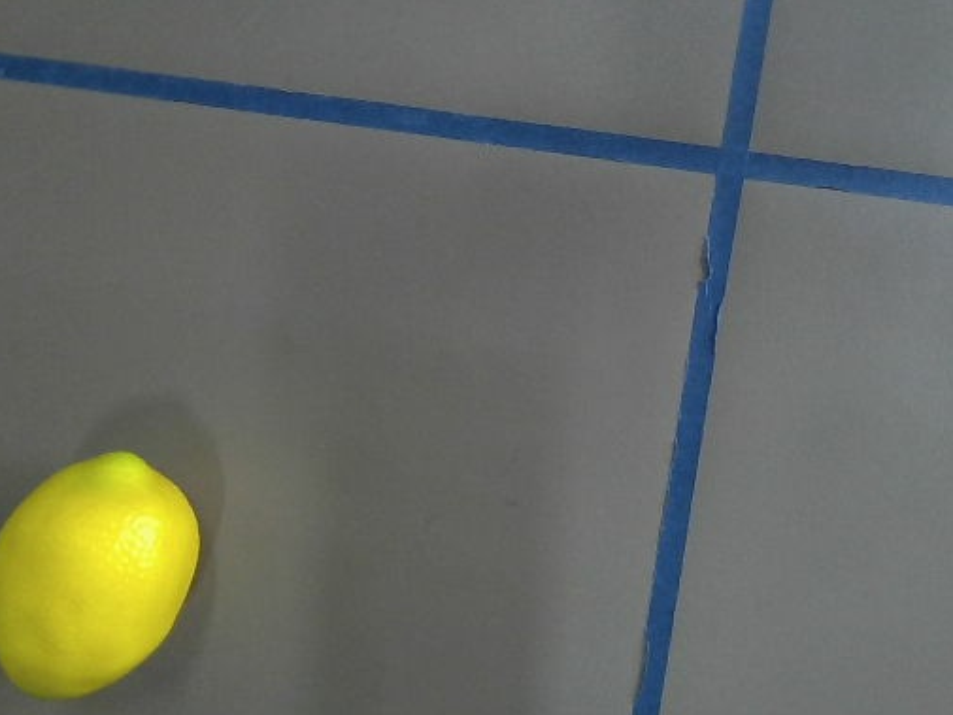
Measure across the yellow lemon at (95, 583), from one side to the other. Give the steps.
Physical span ≈ 6.8 cm
Edge pixels: (18, 506), (158, 646)
Span in the image = √((158 − 18)² + (646 − 506)²) = 198 px
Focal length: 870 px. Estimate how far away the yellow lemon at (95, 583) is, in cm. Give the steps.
Distance = focal length × physical span / span in the image = 870 × 6.8 / 198 = 29.9 cm
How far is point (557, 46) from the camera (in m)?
0.33
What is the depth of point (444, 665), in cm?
33.9
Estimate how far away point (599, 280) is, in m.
0.33
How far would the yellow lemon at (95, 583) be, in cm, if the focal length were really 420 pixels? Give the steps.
Distance = focal length × physical span / span in the image = 420 × 6.8 / 198 = 14.4 cm
